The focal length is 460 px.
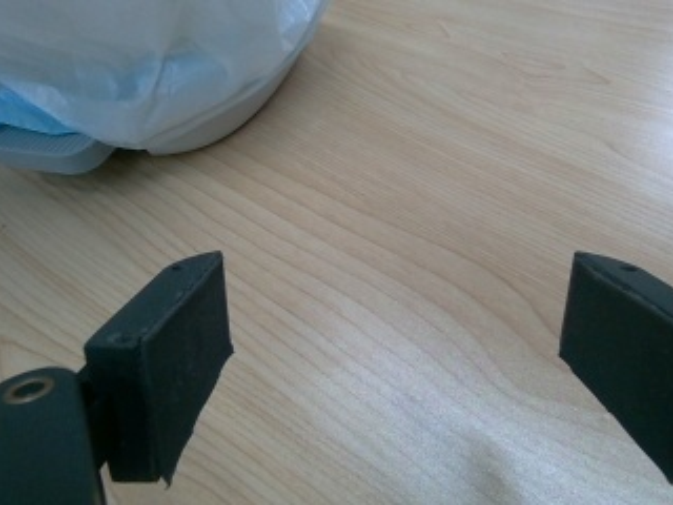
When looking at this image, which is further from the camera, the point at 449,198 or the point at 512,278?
the point at 449,198

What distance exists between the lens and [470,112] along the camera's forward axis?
238 millimetres

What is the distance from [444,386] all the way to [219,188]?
13.9 centimetres

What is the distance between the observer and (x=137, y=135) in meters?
0.206

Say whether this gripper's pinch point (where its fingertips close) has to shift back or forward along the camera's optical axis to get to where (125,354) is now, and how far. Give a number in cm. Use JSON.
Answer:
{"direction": "back", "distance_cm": 4.6}

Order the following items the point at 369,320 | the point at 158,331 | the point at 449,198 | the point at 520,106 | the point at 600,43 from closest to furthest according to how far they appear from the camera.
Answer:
the point at 158,331 → the point at 369,320 → the point at 449,198 → the point at 520,106 → the point at 600,43

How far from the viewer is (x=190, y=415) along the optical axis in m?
0.081

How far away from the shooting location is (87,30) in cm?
16.9

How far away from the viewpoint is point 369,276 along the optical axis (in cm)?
18.4

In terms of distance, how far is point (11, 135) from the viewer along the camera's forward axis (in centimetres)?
21.8

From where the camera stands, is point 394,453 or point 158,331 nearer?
point 158,331

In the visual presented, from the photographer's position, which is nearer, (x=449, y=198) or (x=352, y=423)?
(x=352, y=423)

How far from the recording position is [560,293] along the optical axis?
169mm

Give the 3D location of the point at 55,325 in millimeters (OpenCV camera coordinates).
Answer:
(-111, 29, 185)

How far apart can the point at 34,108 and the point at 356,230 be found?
159 mm

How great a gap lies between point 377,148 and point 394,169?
0.69 inches

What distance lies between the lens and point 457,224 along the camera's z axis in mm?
194

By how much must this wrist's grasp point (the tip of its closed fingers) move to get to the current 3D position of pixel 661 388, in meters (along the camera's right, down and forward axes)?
(0.039, 0.015, -0.041)

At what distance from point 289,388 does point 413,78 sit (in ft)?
0.619

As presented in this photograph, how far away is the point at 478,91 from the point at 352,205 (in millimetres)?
105

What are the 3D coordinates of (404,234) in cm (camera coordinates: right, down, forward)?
(2.9, -0.8, 19.4)

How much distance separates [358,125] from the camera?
24.1 centimetres

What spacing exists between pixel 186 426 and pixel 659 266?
0.586 feet

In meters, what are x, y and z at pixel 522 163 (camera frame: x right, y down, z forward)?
(0.088, -0.042, 0.211)

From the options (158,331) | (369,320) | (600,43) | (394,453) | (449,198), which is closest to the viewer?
(158,331)

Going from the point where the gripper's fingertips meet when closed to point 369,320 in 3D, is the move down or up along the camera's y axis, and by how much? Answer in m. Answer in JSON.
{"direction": "down", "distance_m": 0.019}

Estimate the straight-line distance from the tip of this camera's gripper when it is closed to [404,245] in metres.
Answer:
0.081
